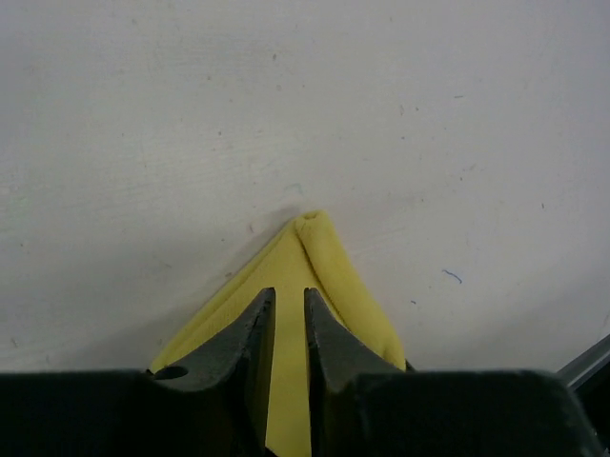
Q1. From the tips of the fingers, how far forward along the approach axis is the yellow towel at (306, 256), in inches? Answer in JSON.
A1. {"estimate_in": 2.3}

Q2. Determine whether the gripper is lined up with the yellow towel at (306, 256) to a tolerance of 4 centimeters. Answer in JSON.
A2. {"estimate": false}

